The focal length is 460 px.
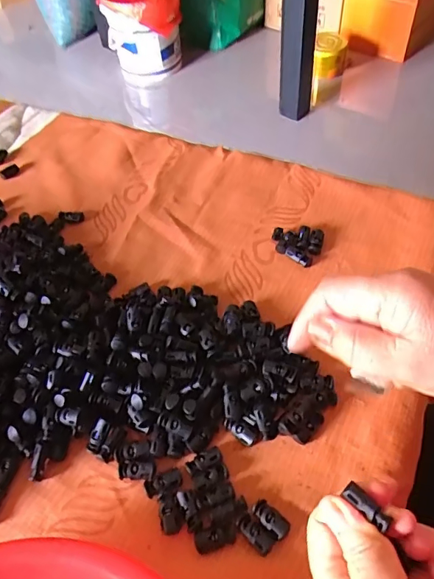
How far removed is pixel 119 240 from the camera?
50.2 centimetres

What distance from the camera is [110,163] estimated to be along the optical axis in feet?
1.887

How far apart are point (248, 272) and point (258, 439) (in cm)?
16.9

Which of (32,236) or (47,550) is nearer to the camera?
(47,550)

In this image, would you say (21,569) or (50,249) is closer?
(21,569)

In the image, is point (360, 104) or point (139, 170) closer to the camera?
point (139, 170)

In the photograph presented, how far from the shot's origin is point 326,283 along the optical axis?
0.892 ft

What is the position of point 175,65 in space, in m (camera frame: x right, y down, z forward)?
(-0.146, -0.783, 1.622)

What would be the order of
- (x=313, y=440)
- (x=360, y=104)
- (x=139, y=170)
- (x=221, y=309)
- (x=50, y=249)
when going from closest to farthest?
(x=313, y=440), (x=221, y=309), (x=50, y=249), (x=139, y=170), (x=360, y=104)

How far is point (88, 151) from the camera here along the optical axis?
593mm

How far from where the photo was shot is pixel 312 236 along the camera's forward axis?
1.555 ft

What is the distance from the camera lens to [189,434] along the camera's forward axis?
346mm

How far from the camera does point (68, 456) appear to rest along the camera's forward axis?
36.0cm

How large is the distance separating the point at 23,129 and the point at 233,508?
57.5 cm

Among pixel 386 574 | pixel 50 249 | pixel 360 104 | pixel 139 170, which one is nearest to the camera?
pixel 386 574

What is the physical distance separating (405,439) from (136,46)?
156.1 centimetres

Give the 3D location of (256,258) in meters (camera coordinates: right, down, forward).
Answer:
(0.040, -0.032, 0.467)

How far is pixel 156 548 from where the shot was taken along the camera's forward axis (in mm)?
315

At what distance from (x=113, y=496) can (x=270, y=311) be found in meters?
0.200

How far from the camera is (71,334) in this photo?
0.402 meters

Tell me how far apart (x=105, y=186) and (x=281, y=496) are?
396 mm

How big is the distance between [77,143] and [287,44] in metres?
0.961

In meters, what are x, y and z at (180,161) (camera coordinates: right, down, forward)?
(-0.045, -0.156, 0.568)
